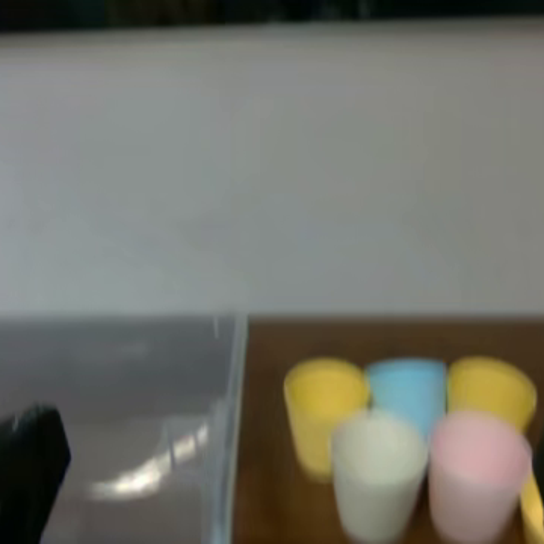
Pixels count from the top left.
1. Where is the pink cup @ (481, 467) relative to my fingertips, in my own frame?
146 millimeters to the right, 229 millimeters down and 213 millimeters forward.
